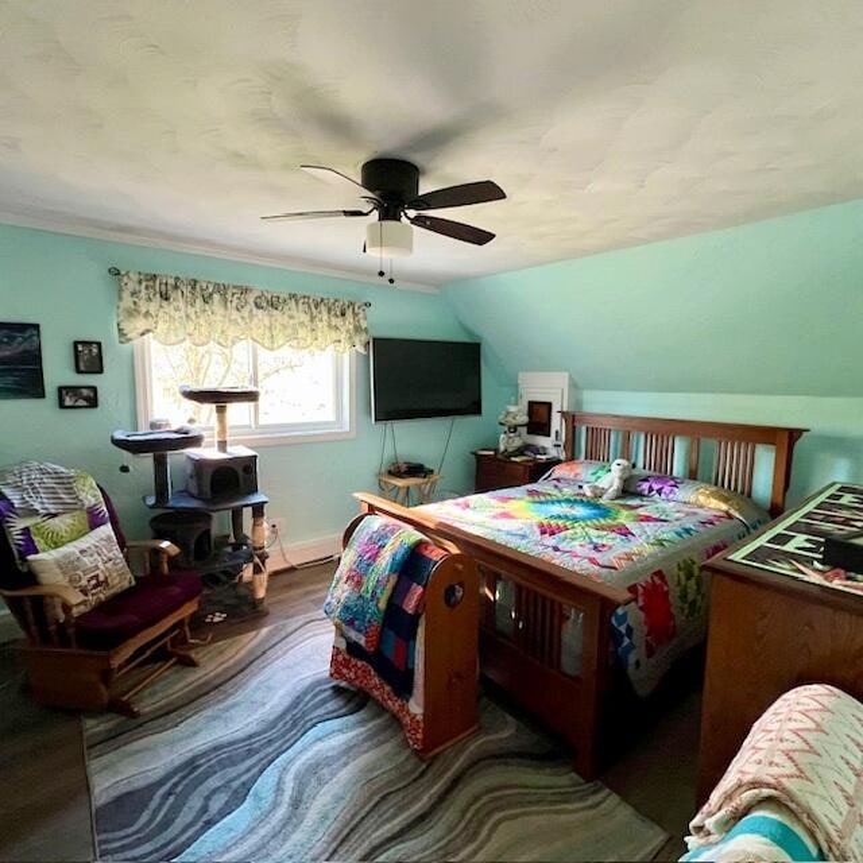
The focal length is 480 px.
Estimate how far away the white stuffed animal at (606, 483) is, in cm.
339.6
